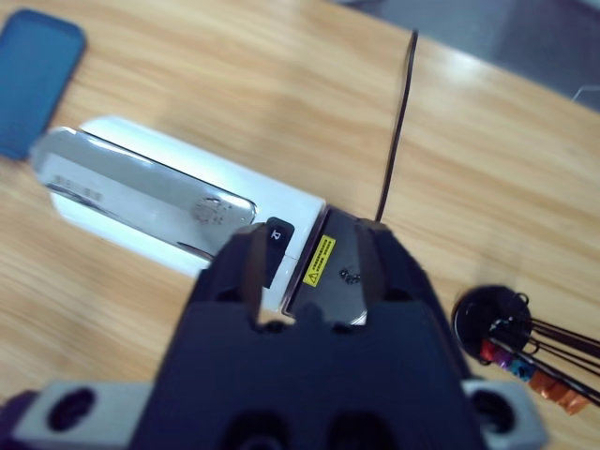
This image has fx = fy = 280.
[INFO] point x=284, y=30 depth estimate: 42.2 cm
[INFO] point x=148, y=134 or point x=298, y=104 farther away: point x=298, y=104
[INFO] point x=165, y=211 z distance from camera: 19.5 cm
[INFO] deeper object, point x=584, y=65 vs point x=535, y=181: point x=584, y=65
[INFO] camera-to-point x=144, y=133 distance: 21.8 cm
